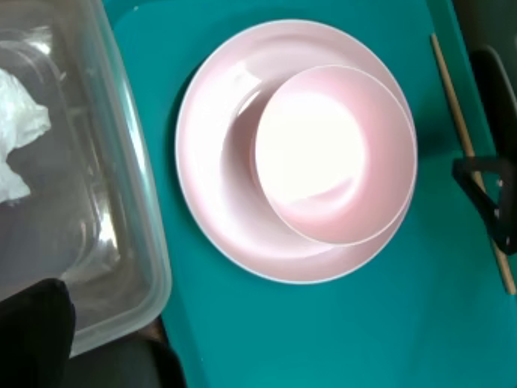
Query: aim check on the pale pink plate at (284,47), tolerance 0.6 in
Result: no
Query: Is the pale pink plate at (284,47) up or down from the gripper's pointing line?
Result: down
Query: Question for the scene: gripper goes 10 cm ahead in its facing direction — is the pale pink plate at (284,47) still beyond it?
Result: yes
